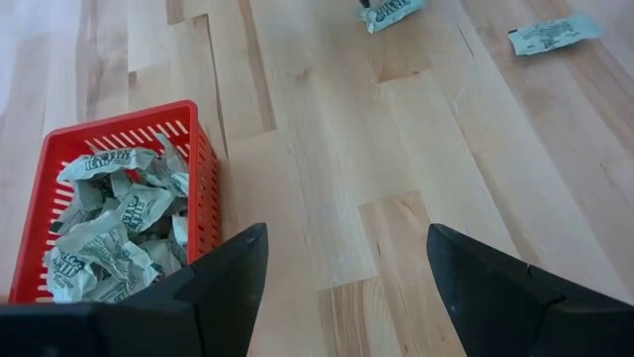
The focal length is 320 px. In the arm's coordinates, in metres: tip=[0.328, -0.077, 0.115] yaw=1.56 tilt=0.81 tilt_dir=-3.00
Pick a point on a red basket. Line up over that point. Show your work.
Red basket: at (124, 130)
Where the gripper would land: (362, 283)
Gap right in the picture ≈ -0.157 m
Gap up in the picture ≈ 0.098 m
Picture right, in the arm's axes = (cos(yaw), sin(yaw)) = (cos(1.56), sin(1.56)) = (0.011, 1.000)
Picture up, in the arm's axes = (-sin(yaw), cos(yaw)) = (-1.000, 0.011)
Move = gap right * picture right + gap up * picture up = -0.157 * (0.011, 1.000) + 0.098 * (-1.000, 0.011) = (-0.100, -0.156) m
New position = tip + move = (0.328, -0.077) + (-0.100, -0.156) = (0.228, -0.233) m
Length of the move = sqrt((-0.100)^2 + (-0.156)^2) = 0.185 m
Lined up already (within 0.02 m)? 0.185 >= 0.02, so no
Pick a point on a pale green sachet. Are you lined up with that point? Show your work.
Pale green sachet: at (536, 39)
Where the gripper would land: (362, 283)
Gap right in the picture ≈ 0.141 m
Gap up in the picture ≈ 0.171 m
Picture right, in the arm's axes = (cos(yaw), sin(yaw)) = (cos(1.56), sin(1.56)) = (0.011, 1.000)
Picture up, in the arm's axes = (-sin(yaw), cos(yaw)) = (-1.000, 0.011)
Move = gap right * picture right + gap up * picture up = 0.141 * (0.011, 1.000) + 0.171 * (-1.000, 0.011) = (-0.169, 0.143) m
New position = tip + move = (0.328, -0.077) + (-0.169, 0.143) = (0.159, 0.066) m
Length of the move = sqrt((-0.169)^2 + 0.143^2) = 0.221 m
Lined up (within 0.02 m)? 0.221 >= 0.02, so no
